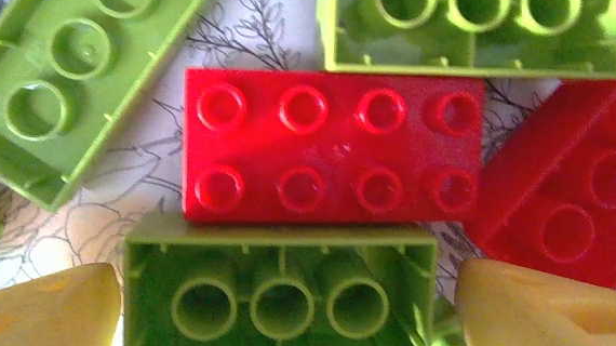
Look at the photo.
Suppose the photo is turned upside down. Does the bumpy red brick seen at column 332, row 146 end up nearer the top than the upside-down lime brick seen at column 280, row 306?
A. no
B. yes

A.

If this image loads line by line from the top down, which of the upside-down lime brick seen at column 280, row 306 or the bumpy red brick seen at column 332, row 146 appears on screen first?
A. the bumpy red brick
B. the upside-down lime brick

A.

